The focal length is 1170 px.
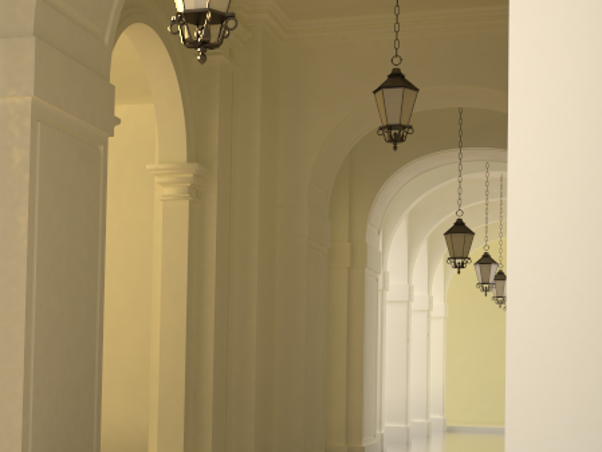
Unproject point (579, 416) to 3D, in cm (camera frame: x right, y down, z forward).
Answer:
(67, 46, 286)

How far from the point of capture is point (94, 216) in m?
9.36

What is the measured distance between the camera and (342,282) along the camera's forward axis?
2082 centimetres

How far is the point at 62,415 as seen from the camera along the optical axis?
8.68 metres

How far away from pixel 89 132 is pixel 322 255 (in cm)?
853

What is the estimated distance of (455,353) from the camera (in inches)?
1666

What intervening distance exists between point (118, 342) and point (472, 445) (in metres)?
11.0

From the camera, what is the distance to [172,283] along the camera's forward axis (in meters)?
14.7

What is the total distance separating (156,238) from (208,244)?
28.5 inches

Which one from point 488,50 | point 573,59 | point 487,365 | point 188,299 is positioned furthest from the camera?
point 487,365

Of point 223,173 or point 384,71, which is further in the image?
point 384,71

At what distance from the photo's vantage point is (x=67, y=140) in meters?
8.91

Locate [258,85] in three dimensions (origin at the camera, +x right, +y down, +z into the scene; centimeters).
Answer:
(-59, -187, 1593)

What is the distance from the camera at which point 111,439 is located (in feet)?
70.8

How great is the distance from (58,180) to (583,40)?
628cm

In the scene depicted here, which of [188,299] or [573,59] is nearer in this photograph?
[573,59]

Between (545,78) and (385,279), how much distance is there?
911 inches

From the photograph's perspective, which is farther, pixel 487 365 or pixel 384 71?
pixel 487 365

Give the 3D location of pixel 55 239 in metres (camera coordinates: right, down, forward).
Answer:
(-1.83, 0.10, 8.65)

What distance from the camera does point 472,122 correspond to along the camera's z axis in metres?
20.8

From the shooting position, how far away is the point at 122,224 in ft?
72.4

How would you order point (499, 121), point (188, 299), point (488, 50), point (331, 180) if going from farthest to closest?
point (499, 121)
point (331, 180)
point (488, 50)
point (188, 299)

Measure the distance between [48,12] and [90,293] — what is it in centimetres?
218
